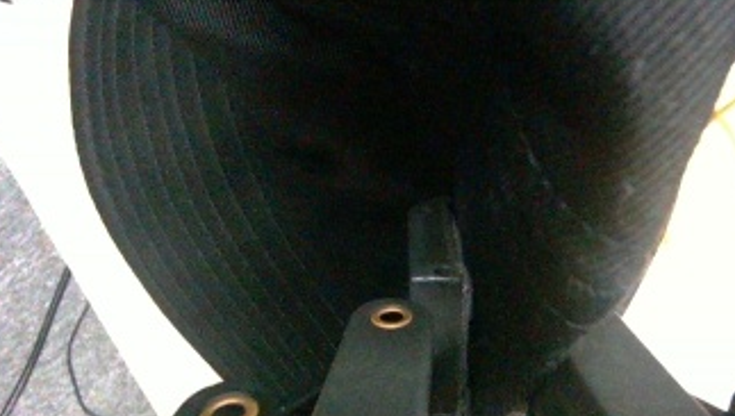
Depth estimate for the spot at <21, 312>, please. Reply in plain English. Answer: The image puts the spot at <21, 312> at a depth of 0.880m.
depth of the spot at <62, 221>
Reply in plain English. Answer: Seen from the camera, the spot at <62, 221> lies at a depth of 0.327m.
Need depth of the spot at <28, 212> from the camera. Reply in plain English. Answer: The z-distance from the camera to the spot at <28, 212> is 0.943m.
So how far away from us is the spot at <670, 248> in this picture? Reply in plain English. Answer: In camera coordinates, the spot at <670, 248> has a depth of 0.350m.
